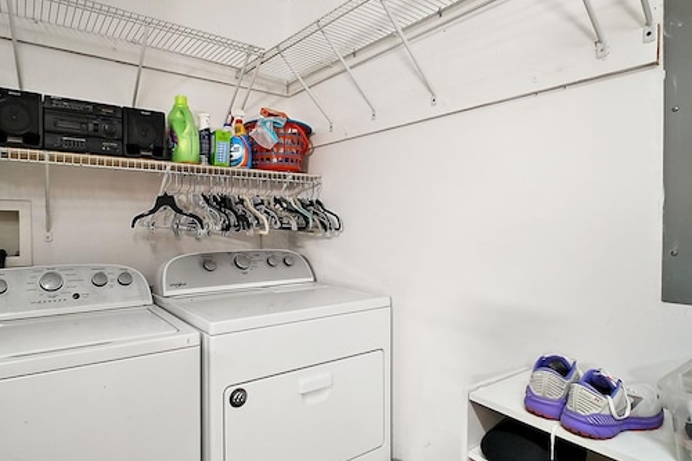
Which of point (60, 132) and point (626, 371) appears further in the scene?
point (60, 132)

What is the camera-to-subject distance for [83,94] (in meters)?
1.74

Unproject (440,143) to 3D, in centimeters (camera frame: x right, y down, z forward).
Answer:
(37, -34, 155)

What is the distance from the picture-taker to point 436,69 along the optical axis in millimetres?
1574

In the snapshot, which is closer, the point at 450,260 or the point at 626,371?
the point at 626,371

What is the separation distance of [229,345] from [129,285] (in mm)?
626

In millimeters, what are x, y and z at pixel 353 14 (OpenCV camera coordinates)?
(33, -1016, 1813)

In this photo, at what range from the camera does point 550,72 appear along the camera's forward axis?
1.22 metres

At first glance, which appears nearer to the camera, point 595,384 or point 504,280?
point 595,384

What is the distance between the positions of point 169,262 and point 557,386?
4.82 ft

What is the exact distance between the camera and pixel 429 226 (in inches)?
63.4

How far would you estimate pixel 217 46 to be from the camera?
6.44 feet

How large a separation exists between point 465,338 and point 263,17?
2.10 m

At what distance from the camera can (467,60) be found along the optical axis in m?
1.46

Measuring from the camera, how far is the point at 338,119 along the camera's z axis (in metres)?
2.07

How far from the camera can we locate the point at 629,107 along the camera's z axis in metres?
1.08

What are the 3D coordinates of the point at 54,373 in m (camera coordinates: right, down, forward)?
(-0.74, 0.36, 0.99)

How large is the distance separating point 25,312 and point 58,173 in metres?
0.66

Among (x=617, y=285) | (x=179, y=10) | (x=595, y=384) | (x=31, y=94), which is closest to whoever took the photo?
(x=595, y=384)

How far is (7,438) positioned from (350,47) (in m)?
1.92

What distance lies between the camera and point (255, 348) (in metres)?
1.32

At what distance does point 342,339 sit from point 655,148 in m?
1.15

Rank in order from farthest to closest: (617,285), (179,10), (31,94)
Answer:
(179,10), (31,94), (617,285)
